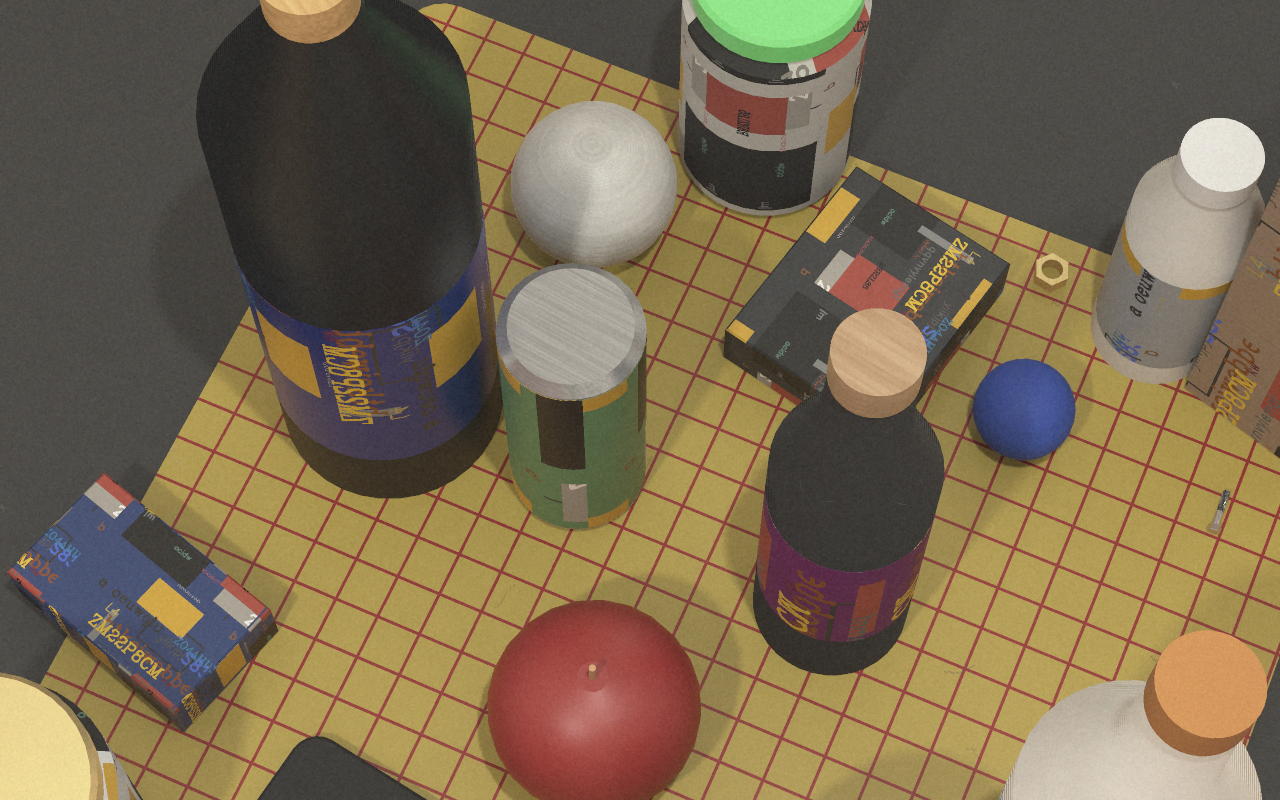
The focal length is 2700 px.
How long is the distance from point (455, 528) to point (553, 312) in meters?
0.144

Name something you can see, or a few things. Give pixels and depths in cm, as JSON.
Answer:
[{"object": "bottle", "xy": [1179, 253], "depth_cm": 98.9}, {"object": "bolt", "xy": [1219, 514], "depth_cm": 105.7}]

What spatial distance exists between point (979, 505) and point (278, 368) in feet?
0.922

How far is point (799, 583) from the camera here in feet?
3.135

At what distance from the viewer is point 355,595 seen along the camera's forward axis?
1.048 metres

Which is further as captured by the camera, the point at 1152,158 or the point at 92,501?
the point at 1152,158

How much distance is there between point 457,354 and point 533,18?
233 mm

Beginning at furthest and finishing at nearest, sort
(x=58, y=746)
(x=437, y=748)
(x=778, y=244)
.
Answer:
(x=778, y=244) > (x=437, y=748) > (x=58, y=746)

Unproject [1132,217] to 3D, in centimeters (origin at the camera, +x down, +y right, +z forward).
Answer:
(-6.8, 18.2, 100.2)

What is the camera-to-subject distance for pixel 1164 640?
104.1cm

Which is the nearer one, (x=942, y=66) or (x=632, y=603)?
(x=632, y=603)

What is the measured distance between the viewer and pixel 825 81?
1.019 m

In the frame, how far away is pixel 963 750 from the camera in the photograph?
40.28 inches

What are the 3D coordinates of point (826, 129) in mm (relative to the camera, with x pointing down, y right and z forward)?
(-106, 73, 1056)

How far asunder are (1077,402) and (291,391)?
12.39 inches

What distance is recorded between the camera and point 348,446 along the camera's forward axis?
40.10 inches

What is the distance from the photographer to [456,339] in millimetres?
964

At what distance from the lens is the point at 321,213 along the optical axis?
84.8cm
